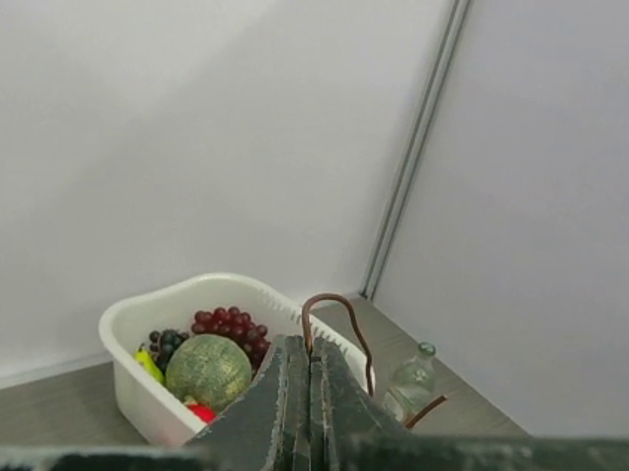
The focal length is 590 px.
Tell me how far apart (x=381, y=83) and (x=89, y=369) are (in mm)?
676

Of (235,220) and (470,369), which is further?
(470,369)

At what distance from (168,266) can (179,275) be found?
29mm

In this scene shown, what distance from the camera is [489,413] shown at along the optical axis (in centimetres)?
100.9

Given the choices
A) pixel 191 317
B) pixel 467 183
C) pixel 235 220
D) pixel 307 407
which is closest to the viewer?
pixel 307 407

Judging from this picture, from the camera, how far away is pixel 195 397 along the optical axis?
78.2 centimetres

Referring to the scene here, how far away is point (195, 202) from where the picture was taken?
92.1cm

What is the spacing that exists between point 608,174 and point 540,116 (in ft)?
0.491

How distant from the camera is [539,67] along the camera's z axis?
95.2cm

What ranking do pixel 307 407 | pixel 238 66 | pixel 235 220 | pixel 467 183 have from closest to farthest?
1. pixel 307 407
2. pixel 238 66
3. pixel 235 220
4. pixel 467 183

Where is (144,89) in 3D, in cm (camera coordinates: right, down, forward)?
(-22.2, -19.0, 78.2)

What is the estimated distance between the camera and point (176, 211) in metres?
0.904

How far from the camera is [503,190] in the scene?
1.028 m

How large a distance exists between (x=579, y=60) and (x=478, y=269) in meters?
0.391

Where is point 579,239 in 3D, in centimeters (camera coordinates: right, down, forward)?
(42.3, 0.8, 92.7)

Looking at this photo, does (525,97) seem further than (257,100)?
Yes

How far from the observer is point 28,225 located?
0.768 metres

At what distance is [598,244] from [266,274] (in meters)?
0.570

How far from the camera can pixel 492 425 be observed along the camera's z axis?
98.0 cm

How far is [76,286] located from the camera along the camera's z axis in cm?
85.5

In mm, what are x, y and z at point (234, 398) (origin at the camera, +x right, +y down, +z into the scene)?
(-110, 225, 789)

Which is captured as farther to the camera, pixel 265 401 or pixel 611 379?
pixel 611 379

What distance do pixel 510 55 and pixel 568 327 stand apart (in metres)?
0.464
